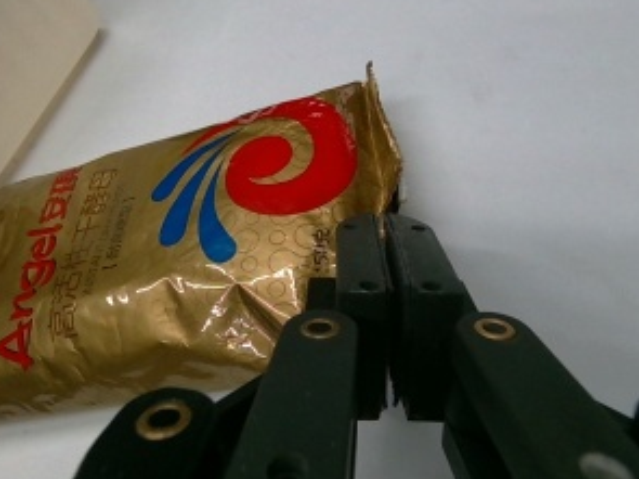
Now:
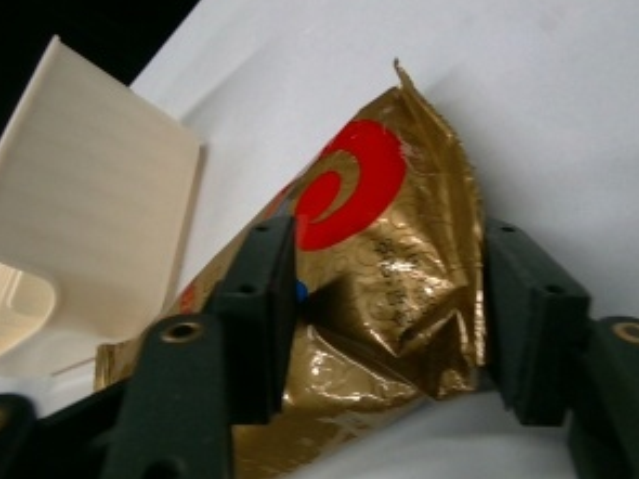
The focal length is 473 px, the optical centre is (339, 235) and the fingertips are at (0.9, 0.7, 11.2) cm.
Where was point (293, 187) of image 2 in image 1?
[231, 131]
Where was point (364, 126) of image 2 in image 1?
[326, 109]
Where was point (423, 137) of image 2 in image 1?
[372, 147]
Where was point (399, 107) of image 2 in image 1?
[358, 104]
